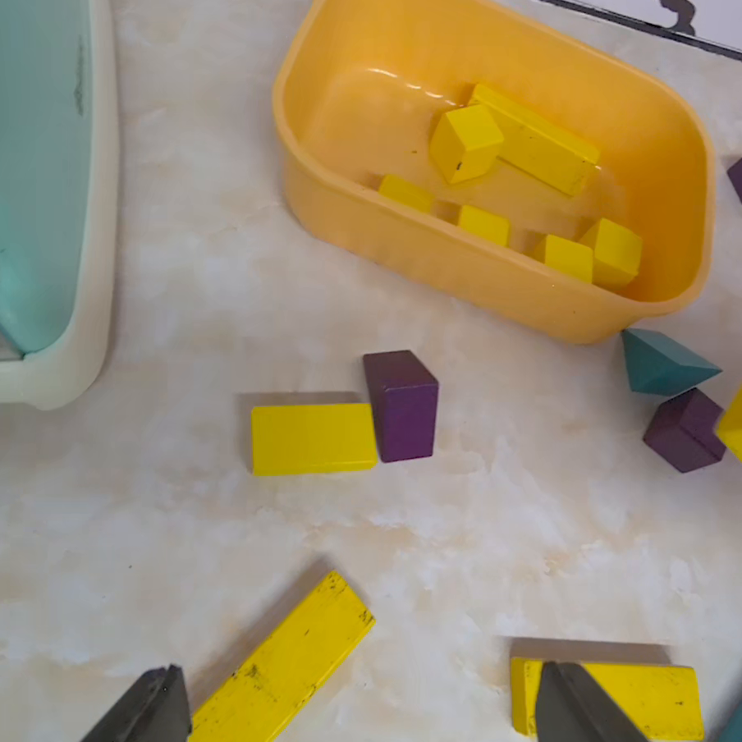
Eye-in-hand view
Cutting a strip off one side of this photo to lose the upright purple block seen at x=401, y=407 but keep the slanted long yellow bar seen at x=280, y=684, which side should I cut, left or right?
Right.
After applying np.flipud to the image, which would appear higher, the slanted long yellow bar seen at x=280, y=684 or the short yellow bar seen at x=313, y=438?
The slanted long yellow bar.
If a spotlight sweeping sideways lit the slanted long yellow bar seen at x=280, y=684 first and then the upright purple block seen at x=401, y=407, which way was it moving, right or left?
Right.
